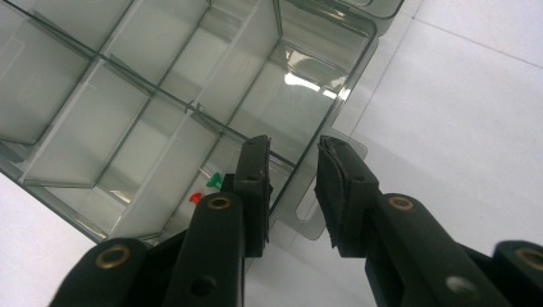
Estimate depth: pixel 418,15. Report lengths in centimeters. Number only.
14.8
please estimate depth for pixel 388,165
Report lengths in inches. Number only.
5.4
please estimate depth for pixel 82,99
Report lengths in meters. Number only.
0.121
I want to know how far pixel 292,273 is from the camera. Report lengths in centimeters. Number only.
13.5
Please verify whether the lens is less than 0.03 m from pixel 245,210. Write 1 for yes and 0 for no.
0
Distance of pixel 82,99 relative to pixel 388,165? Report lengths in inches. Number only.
5.7
